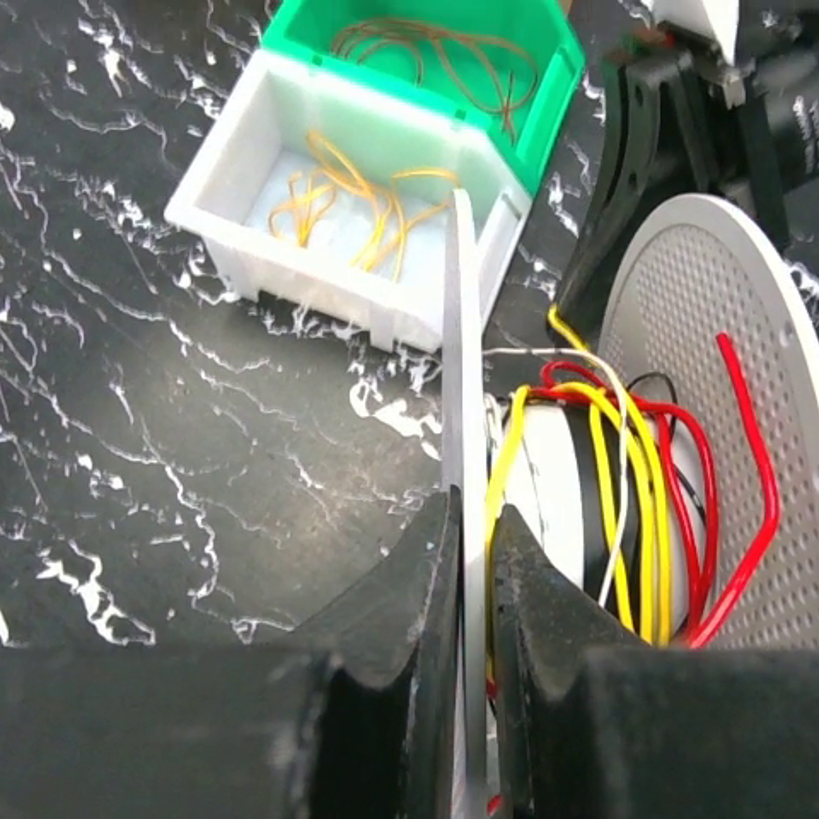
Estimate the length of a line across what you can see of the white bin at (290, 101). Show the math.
Physical size ≈ 13.0 cm
Edge pixels: (311, 307), (389, 98)
Size in pixels = sqrt((389 - 311)^2 + (307 - 98)^2) = 223 px
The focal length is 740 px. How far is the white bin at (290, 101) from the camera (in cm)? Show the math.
Distance from the camera = focal length * physical size / size in pixels = 740 * 13.0 / 223 = 43.1 cm
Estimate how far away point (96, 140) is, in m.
0.479
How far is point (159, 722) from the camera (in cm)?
3.1
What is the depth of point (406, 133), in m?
0.434
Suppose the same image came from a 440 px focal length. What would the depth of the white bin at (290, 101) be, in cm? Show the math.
Distance from the camera = focal length * physical size / size in pixels = 440 * 13.0 / 223 = 25.7 cm
